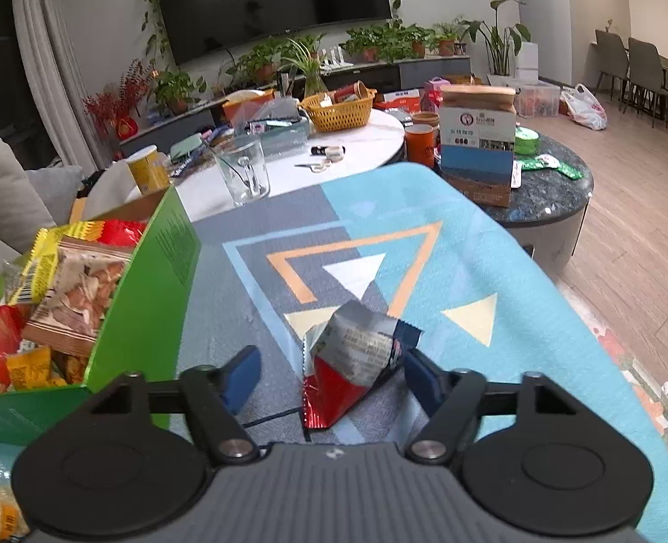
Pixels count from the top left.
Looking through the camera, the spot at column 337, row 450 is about 2.2 in away.
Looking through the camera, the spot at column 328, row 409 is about 5.8 in away.
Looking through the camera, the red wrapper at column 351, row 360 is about 5.5 in away.
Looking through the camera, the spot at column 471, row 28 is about 75.9 in away.
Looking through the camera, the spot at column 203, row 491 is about 1.7 in away.
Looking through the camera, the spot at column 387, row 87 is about 81.6 in away.
